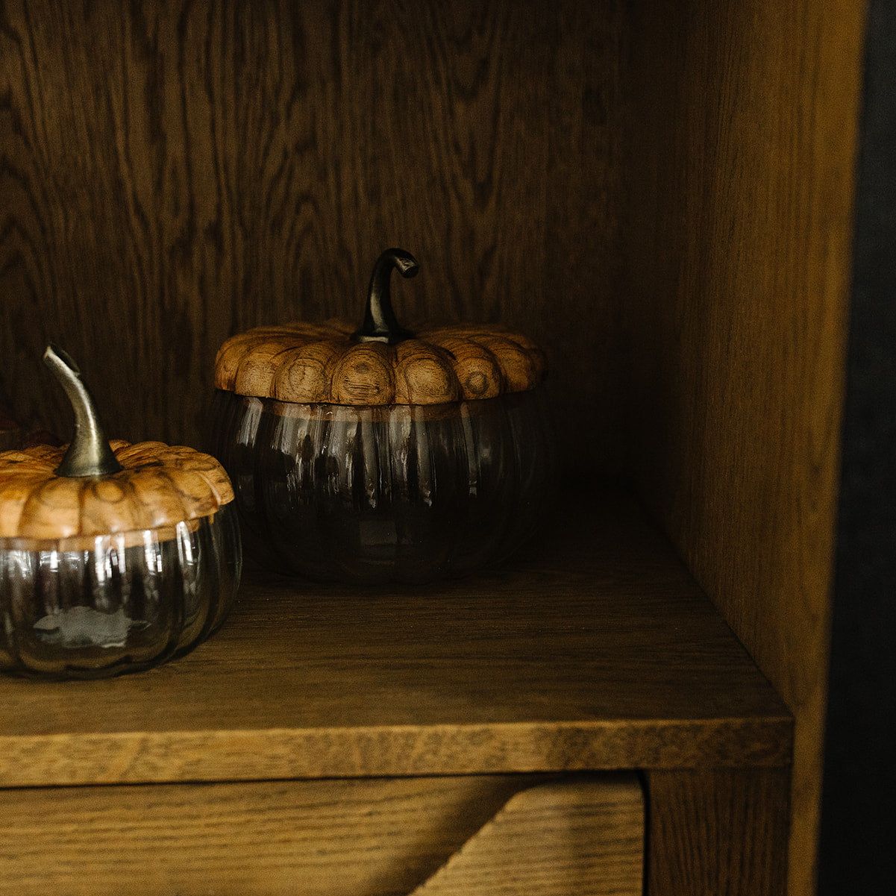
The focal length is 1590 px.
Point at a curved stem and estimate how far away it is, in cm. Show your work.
Pixel: (85, 423)
Edges: (54, 345), (96, 475)
Size in the image = √((96 − 54)² + (475 − 345)²) = 137 px
True size ≈ 6.6 cm
Distance from the camera = focal length × true size ÷ size in the image = 1590 × 6.6 ÷ 137 = 76.6 cm
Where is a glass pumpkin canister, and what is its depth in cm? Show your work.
Pixel: (384, 442)
Edges: (215, 429), (551, 456)
Size in the image = √((551 − 215)² + (456 − 429)²) = 337 px
True size ≈ 18.1 cm
Distance from the camera = focal length × true size ÷ size in the image = 1590 × 18.1 ÷ 337 = 85.4 cm
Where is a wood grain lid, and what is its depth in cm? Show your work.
Pixel: (379, 356)
Edges: (215, 359), (543, 356)
Size in the image = √((543 − 215)² + (359 − 356)²) = 328 px
True size ≈ 17.5 cm
Distance from the camera = focal length × true size ÷ size in the image = 1590 × 17.5 ÷ 328 = 84.8 cm
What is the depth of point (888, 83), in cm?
64.1
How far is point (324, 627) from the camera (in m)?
0.825
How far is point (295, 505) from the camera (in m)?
0.852
